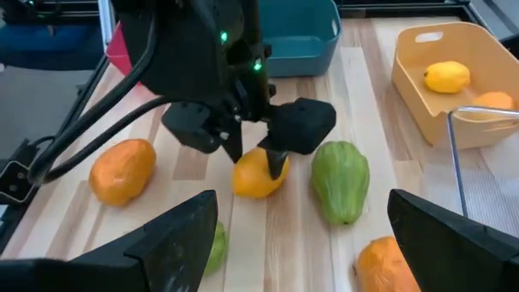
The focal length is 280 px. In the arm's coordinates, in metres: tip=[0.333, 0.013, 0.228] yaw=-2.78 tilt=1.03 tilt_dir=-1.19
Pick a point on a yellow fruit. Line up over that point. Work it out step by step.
Yellow fruit: pixel (122, 168)
Spot straight below the gripper: below the picture
Offset right in the picture ≈ -0.205 m
Offset up in the picture ≈ 0.146 m
Picture right, in the arm's axes = (cos(yaw), sin(yaw)) = (cos(-2.78), sin(-2.78)) = (-0.935, -0.354)
Picture up, in the arm's axes = (-sin(yaw), cos(yaw)) = (0.354, -0.935)
Move = offset right × picture right + offset up × picture up = -0.205 × (-0.935, -0.354) + 0.146 × (0.354, -0.935) = (0.243, -0.064) m
Goal = tip + move = (0.333, 0.013) + (0.243, -0.064) = (0.576, -0.051) m
Length of the move = √(0.243² + (-0.064)²) = 0.251 m
Lined up already (within 0.02 m)? 0.251 ≥ 0.02, so no
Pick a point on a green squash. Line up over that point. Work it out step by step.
Green squash: pixel (339, 163)
Spot straight below the gripper: below the picture
Offset right in the picture ≈ 0.057 m
Offset up in the picture ≈ 0.147 m
Picture right, in the arm's axes = (cos(yaw), sin(yaw)) = (cos(-2.78), sin(-2.78)) = (-0.935, -0.354)
Picture up, in the arm's axes = (-sin(yaw), cos(yaw)) = (0.354, -0.935)
Move = offset right × picture right + offset up × picture up = 0.057 × (-0.935, -0.354) + 0.147 × (0.354, -0.935) = (-0.001, -0.158) m
Goal = tip + move = (0.333, 0.013) + (-0.001, -0.158) = (0.332, -0.145) m
Length of the move = √((-0.001)² + (-0.158)²) = 0.158 m
Lined up already (within 0.02 m)? 0.158 ≥ 0.02, so no
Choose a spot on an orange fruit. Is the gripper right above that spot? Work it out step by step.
Orange fruit: pixel (253, 184)
Spot straight below the gripper: below the picture
Offset right in the picture ≈ -0.045 m
Offset up in the picture ≈ 0.128 m
Picture right, in the arm's axes = (cos(yaw), sin(yaw)) = (cos(-2.78), sin(-2.78)) = (-0.935, -0.354)
Picture up, in the arm's axes = (-sin(yaw), cos(yaw)) = (0.354, -0.935)
Move = offset right × picture right + offset up × picture up = -0.045 × (-0.935, -0.354) + 0.128 × (0.354, -0.935) = (0.087, -0.104) m
Goal = tip + move = (0.333, 0.013) + (0.087, -0.104) = (0.420, -0.091) m
Length of the move = √(0.087² + (-0.104)²) = 0.136 m
Lined up (within 0.02 m)? 0.136 ≥ 0.02, so no
